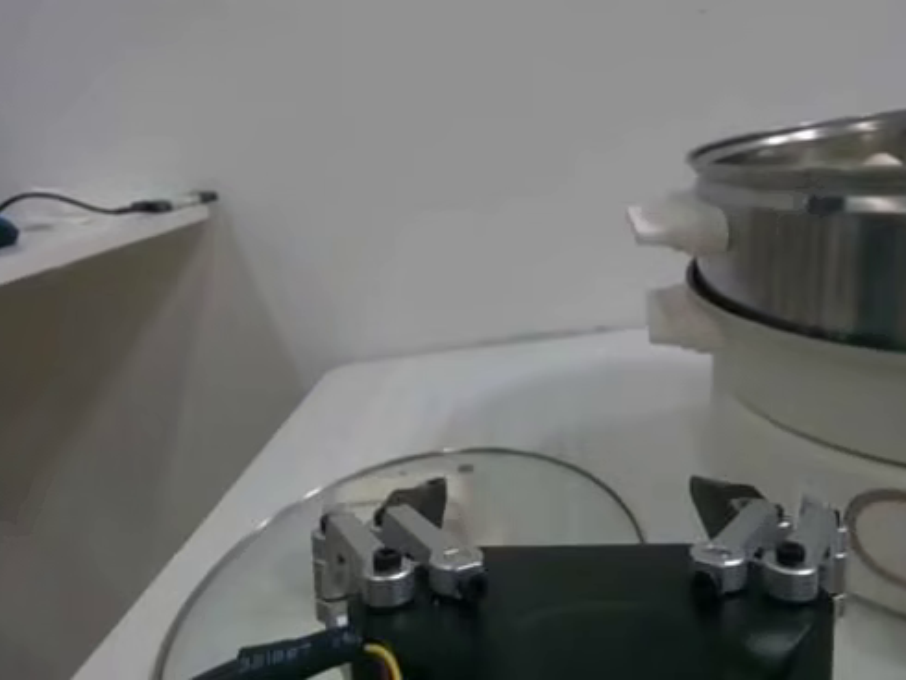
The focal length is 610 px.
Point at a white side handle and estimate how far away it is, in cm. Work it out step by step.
Pixel: (677, 222)
Endpoints: (632, 230), (726, 219)
Apparent span = sqrt((726 - 632)**2 + (230 - 219)**2) = 95 px
Real span ~ 4.8 cm
Distance from the camera = focal length * real span / apparent span = 610 * 4.8 / 95 = 30.8 cm
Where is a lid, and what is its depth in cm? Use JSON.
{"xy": [526, 499], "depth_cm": 42.9}
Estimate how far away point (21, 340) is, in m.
0.747
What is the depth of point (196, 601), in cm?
38.1
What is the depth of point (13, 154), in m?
0.669
